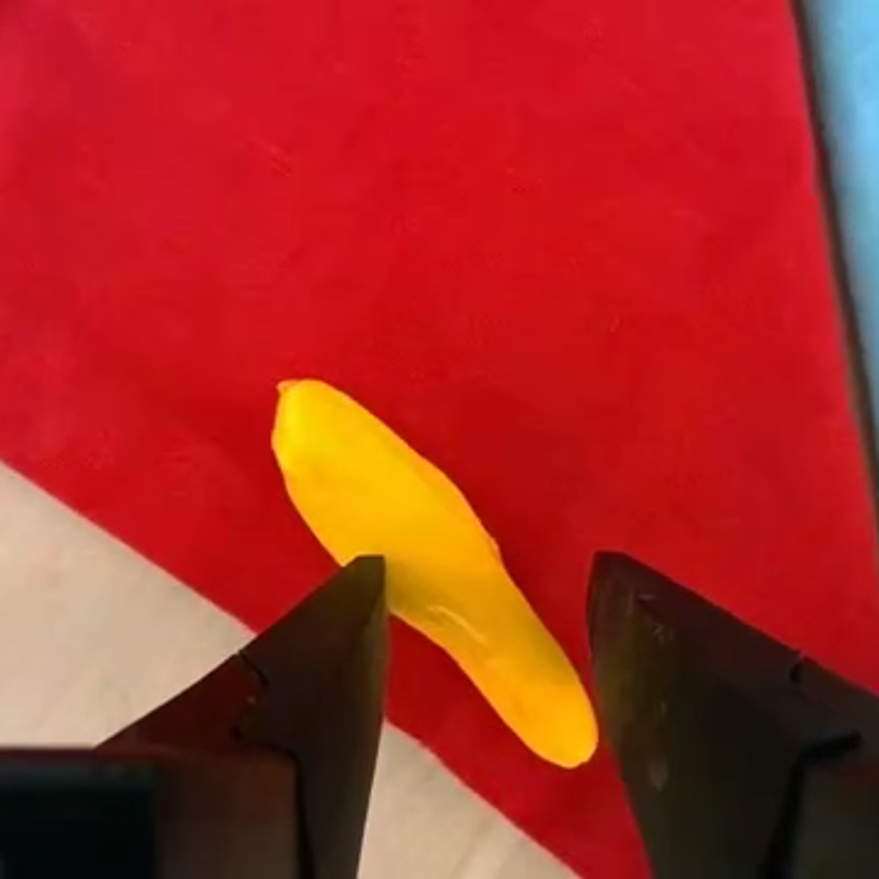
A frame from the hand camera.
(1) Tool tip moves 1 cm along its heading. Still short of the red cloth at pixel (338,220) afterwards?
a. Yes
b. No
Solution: a
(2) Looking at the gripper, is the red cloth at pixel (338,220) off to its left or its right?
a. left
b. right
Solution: a
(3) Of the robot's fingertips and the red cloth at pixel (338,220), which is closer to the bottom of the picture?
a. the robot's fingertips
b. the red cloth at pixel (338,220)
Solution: a
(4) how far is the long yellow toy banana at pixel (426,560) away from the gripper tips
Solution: 0.7 cm
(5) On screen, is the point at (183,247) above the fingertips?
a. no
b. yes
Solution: b
